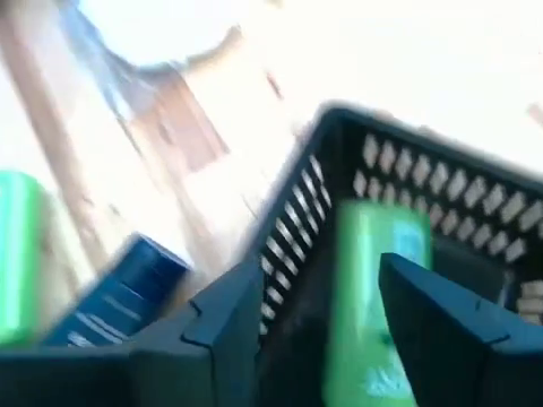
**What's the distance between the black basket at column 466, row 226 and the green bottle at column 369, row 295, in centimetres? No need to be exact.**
5 centimetres

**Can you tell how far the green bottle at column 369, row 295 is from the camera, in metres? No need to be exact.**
It's about 0.13 metres away.

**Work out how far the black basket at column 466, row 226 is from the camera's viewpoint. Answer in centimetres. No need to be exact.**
15 centimetres, roughly.

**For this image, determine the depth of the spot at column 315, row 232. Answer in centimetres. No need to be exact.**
Close to 15 centimetres.

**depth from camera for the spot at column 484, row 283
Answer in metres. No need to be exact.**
Somewhere near 0.15 metres.

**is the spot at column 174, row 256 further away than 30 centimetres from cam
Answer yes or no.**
no

